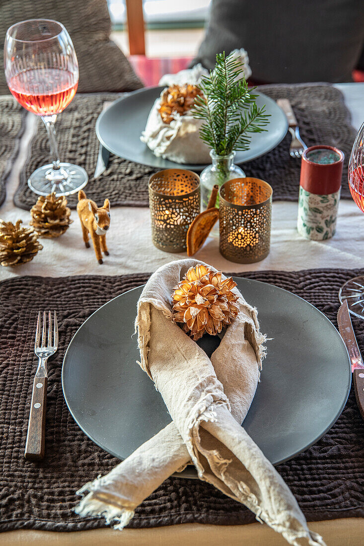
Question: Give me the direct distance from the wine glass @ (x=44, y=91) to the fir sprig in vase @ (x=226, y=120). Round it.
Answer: 23 centimeters

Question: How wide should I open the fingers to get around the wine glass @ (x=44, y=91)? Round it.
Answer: 8 centimeters

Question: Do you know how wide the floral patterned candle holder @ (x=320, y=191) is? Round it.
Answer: 5 centimeters

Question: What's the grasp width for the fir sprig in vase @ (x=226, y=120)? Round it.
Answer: 8 centimeters

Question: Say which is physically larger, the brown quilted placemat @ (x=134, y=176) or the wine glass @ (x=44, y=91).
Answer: The brown quilted placemat

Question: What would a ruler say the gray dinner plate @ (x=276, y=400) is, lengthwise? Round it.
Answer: 27 centimeters

